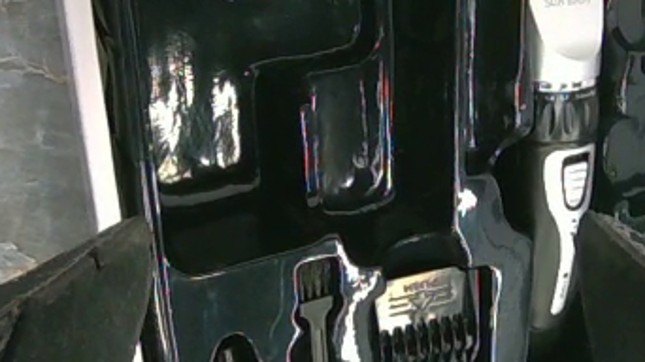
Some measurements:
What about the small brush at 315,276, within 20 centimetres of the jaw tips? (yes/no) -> yes
